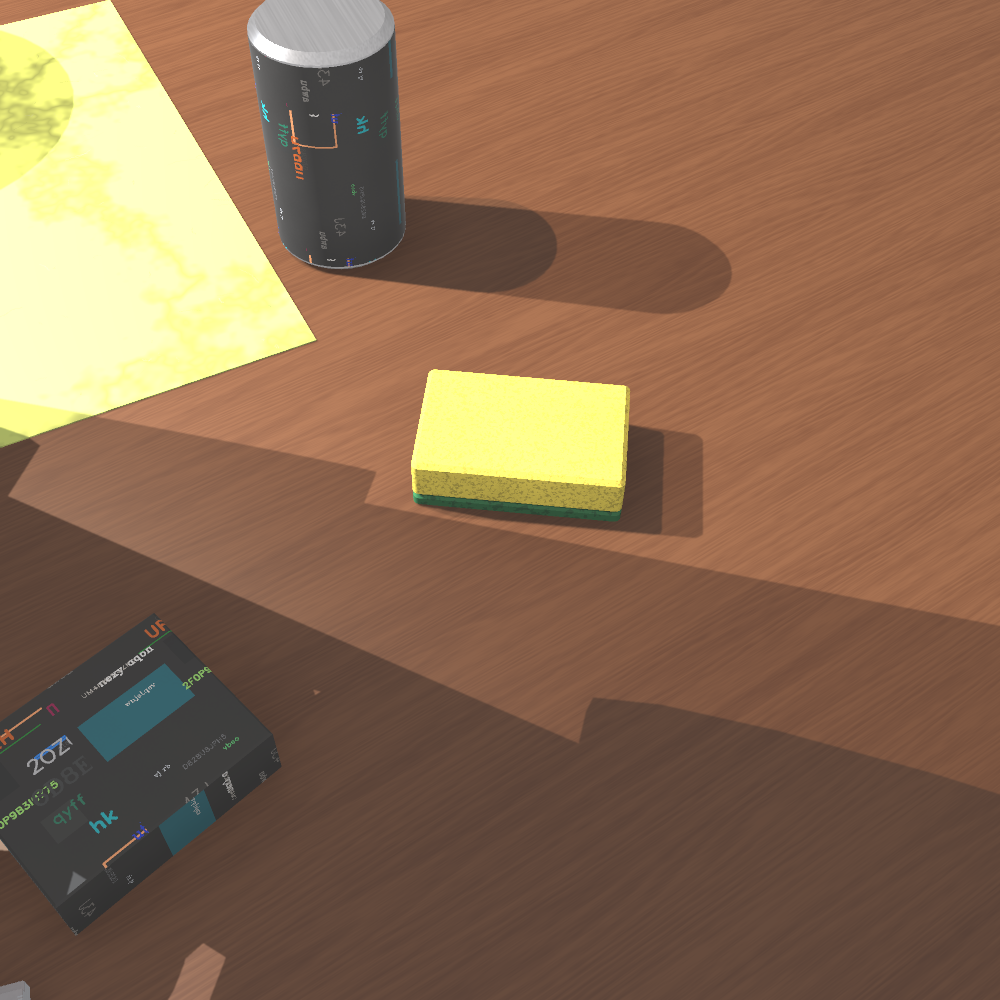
Input: Check whether the distance from the camera to point (162, 649) is below 19 cm. Write 1 for yes and 0 for no.
Output: 0
Input: Which is at less depth: the box located at (123, 769) or the can located at (331, 127)?
Output: box
Input: Please determine how far apart the can located at (331, 127) and the sponge located at (522, 445) are. (in cm)
Output: 17.3
